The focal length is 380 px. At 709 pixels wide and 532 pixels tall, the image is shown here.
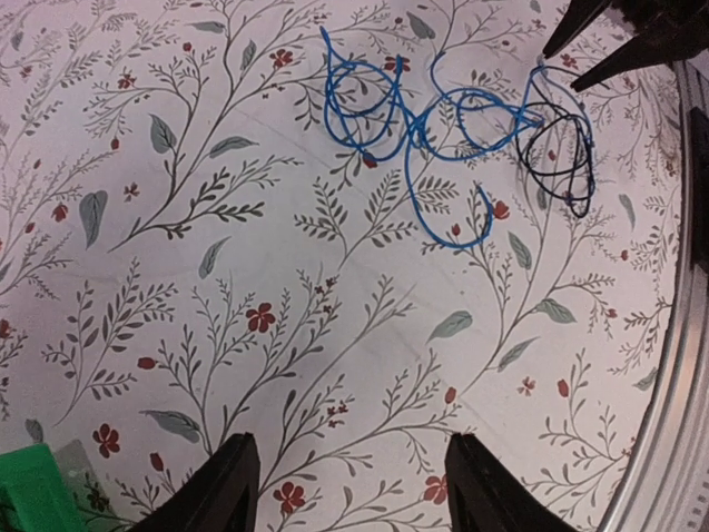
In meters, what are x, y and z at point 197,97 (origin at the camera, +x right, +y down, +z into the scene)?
(-0.095, -0.102, 0.201)

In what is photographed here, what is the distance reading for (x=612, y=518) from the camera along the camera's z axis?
0.544 ft

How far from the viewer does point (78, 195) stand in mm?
177

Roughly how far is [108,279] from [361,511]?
172 millimetres

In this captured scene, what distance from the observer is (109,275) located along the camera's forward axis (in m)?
0.170

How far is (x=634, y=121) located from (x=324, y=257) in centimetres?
29.1

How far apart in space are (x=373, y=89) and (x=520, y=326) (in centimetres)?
16.4

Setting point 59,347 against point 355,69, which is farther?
point 355,69

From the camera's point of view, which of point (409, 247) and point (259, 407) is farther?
point (409, 247)

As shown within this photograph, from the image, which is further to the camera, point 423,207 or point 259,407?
point 423,207

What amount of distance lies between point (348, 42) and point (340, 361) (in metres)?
0.201

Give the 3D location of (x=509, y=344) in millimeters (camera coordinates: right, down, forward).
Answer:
(82, 42, 187)

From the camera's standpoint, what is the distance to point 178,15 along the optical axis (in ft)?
0.717

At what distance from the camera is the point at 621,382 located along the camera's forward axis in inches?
7.45

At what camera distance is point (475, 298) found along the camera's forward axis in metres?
0.191

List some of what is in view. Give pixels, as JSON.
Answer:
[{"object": "black cable", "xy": [565, 155]}, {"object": "blue cable", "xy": [414, 119]}]

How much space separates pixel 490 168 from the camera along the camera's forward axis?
21.2cm

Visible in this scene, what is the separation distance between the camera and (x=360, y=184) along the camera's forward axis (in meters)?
0.199
